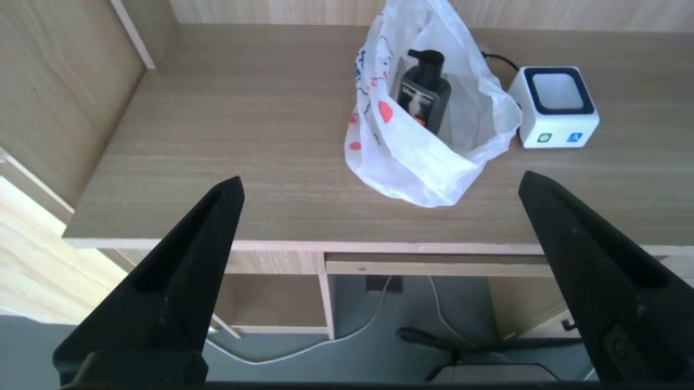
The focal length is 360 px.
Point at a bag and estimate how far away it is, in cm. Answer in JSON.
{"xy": [420, 167], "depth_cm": 41.2}
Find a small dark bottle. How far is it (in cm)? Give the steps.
Pixel: (425, 88)
Opposite edges: (401, 83), (449, 96)
Apparent size = √((449 - 401)² + (96 - 83)²) = 50 px
Real size ≈ 6.2 cm
Depth = focal length × real size / apparent size = 360 × 6.2 / 50 = 44.6 cm
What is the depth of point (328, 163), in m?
0.493
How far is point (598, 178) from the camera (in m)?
0.491
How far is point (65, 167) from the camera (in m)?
0.461
